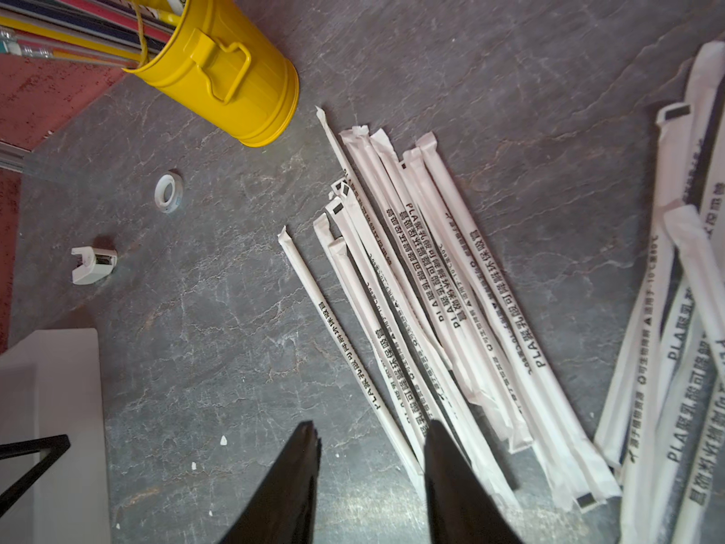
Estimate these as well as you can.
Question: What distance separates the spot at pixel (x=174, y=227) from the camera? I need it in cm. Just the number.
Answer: 37.6

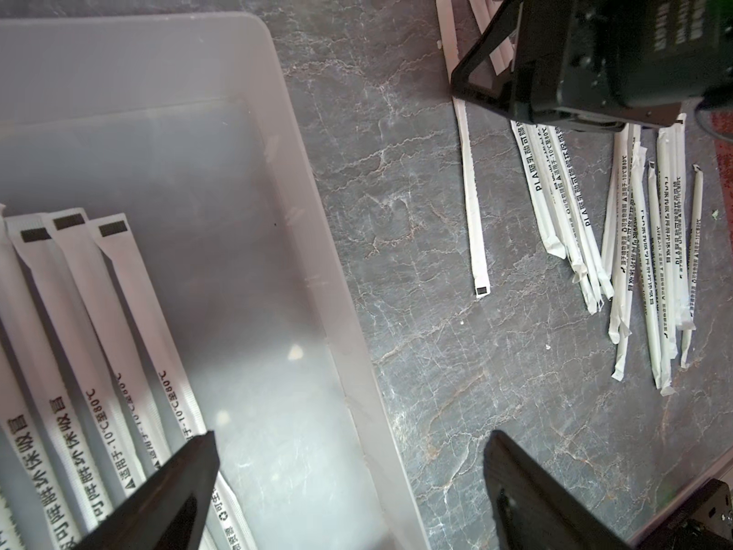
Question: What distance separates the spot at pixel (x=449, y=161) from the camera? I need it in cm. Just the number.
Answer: 24.2

